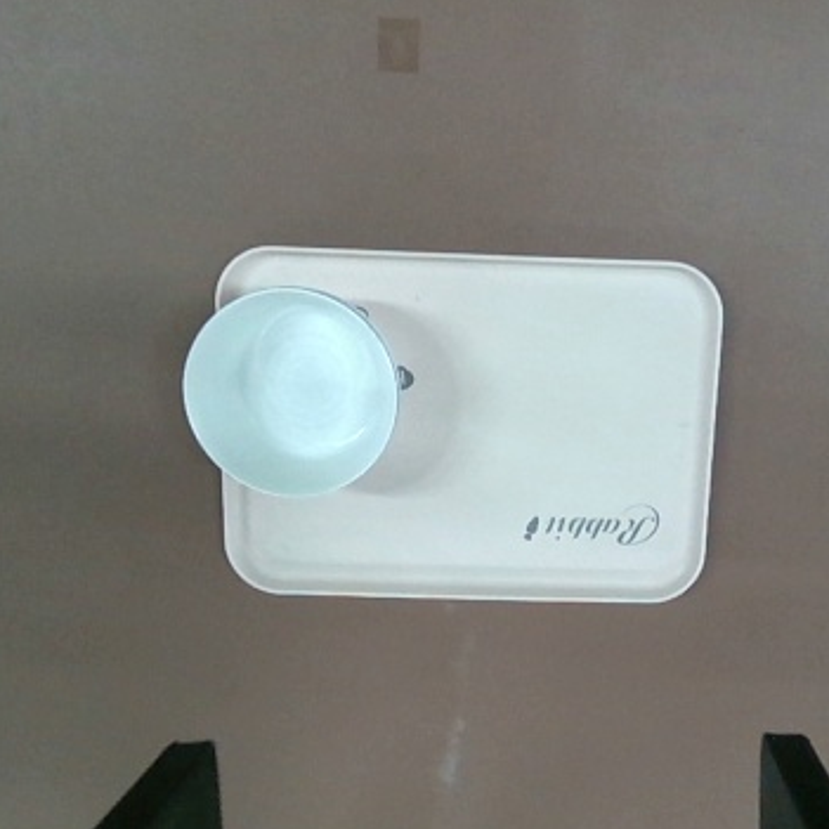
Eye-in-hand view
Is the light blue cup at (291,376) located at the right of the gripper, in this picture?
no

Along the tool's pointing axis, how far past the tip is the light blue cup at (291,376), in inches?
I'd say 15.5 inches.

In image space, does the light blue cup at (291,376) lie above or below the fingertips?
The light blue cup at (291,376) appears above the fingertips in the 2D image.

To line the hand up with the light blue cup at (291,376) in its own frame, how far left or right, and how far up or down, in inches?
The gripper should go 5.8 inches left and 1.9 inches up.

